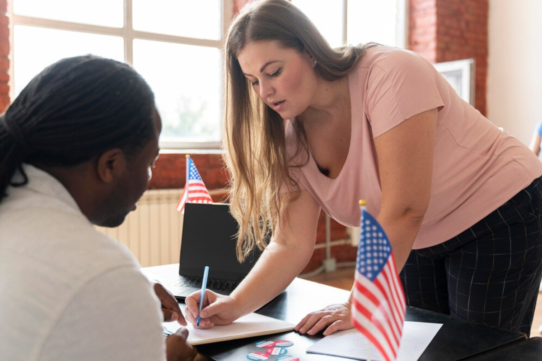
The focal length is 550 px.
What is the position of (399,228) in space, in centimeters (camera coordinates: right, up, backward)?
(27, -10, -116)

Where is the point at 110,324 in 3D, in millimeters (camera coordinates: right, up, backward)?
(-183, -164, -624)

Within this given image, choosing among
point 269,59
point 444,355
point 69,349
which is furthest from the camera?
point 269,59

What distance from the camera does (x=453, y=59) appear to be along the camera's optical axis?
4.83m

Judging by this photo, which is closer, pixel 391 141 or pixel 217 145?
pixel 391 141

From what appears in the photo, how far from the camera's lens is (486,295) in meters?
1.30

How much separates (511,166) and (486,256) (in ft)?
0.77

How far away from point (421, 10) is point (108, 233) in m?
3.33

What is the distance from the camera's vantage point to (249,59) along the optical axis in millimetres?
1288

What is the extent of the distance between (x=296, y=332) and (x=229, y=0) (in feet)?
10.9

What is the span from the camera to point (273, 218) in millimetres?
1492

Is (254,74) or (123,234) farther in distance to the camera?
(123,234)

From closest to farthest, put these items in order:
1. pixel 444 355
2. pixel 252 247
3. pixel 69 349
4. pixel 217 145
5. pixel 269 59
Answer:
pixel 69 349
pixel 444 355
pixel 269 59
pixel 252 247
pixel 217 145

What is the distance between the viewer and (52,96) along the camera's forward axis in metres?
0.72

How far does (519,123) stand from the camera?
4812 mm

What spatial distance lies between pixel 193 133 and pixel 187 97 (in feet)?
0.85

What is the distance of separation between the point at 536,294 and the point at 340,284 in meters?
2.73

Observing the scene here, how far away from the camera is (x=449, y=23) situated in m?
4.76

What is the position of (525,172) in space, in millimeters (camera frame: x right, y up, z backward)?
(624, 21, -1348)

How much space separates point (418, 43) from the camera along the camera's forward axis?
4.87m

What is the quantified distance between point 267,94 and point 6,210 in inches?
29.1

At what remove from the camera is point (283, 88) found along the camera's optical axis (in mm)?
1294

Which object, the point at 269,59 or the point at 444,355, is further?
the point at 269,59
